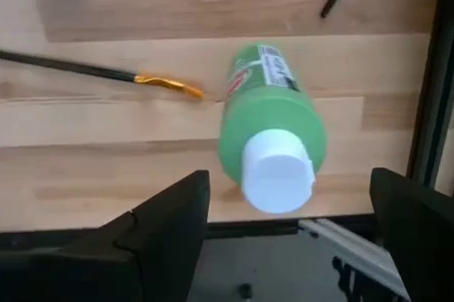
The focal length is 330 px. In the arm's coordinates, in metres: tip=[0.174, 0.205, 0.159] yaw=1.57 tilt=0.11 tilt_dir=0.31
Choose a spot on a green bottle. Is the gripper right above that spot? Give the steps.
Green bottle: pixel (264, 115)
Where the gripper would land: (293, 162)
Offset right in the picture ≈ -0.010 m
Offset up in the picture ≈ 0.008 m
Picture right, in the arm's axes = (cos(yaw), sin(yaw)) = (cos(1.57), sin(1.57)) = (0.001, 1.000)
Picture up, in the arm's axes = (-sin(yaw), cos(yaw)) = (-1.000, 0.001)
Move = offset right × picture right + offset up × picture up = -0.010 × (0.001, 1.000) + 0.008 × (-1.000, 0.001) = (-0.008, -0.010) m
Goal = tip + move = (0.174, 0.205) + (-0.008, -0.010) = (0.166, 0.195) m
Distance to move = √((-0.008)² + (-0.010)²) = 0.013 m
Lined up (within 0.02 m)? 0.013 < 0.02, so yes
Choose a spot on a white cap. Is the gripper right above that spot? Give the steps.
White cap: pixel (277, 174)
Where the gripper would land: (293, 162)
Offset right in the picture ≈ -0.006 m
Offset up in the picture ≈ -0.004 m
Picture right, in the arm's axes = (cos(yaw), sin(yaw)) = (cos(1.57), sin(1.57)) = (0.001, 1.000)
Picture up, in the arm's axes = (-sin(yaw), cos(yaw)) = (-1.000, 0.001)
Move = offset right × picture right + offset up × picture up = -0.006 × (0.001, 1.000) + (-0.004) × (-1.000, 0.001) = (0.004, -0.006) m
Goal = tip + move = (0.174, 0.205) + (0.004, -0.006) = (0.178, 0.199) m
Distance to move = √(0.004² + (-0.006)²) = 0.007 m
Lined up (within 0.02 m)? 0.007 < 0.02, so yes
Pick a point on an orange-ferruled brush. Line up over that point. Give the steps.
Orange-ferruled brush: pixel (164, 81)
Where the gripper would land: (293, 162)
Offset right in the picture ≈ -0.087 m
Offset up in the picture ≈ -0.021 m (measured parallel to the ground, though from here the point appears above the landing spot)
Picture right, in the arm's axes = (cos(yaw), sin(yaw)) = (cos(1.57), sin(1.57)) = (0.001, 1.000)
Picture up, in the arm's axes = (-sin(yaw), cos(yaw)) = (-1.000, 0.001)
Move = offset right × picture right + offset up × picture up = -0.087 × (0.001, 1.000) + (-0.021) × (-1.000, 0.001) = (0.021, -0.087) m
Goal = tip + move = (0.174, 0.205) + (0.021, -0.087) = (0.195, 0.118) m
Distance to move = √(0.021² + (-0.087)²) = 0.089 m
Lined up to begin with (within 0.02 m)? 0.089 ≥ 0.02, so no
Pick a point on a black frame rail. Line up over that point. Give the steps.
Black frame rail: pixel (440, 82)
Where the gripper would land: (293, 162)
Offset right in the picture ≈ 0.131 m
Offset up in the picture ≈ -0.018 m (measured parallel to the ground, though from here the point appears above the landing spot)
Picture right, in the arm's axes = (cos(yaw), sin(yaw)) = (cos(1.57), sin(1.57)) = (0.001, 1.000)
Picture up, in the arm's axes = (-sin(yaw), cos(yaw)) = (-1.000, 0.001)
Move = offset right × picture right + offset up × picture up = 0.131 × (0.001, 1.000) + (-0.018) × (-1.000, 0.001) = (0.018, 0.131) m
Goal = tip + move = (0.174, 0.205) + (0.018, 0.131) = (0.192, 0.336) m
Distance to move = √(0.018² + 0.131²) = 0.132 m
Lined up to begin with (within 0.02 m)? 0.132 ≥ 0.02, so no
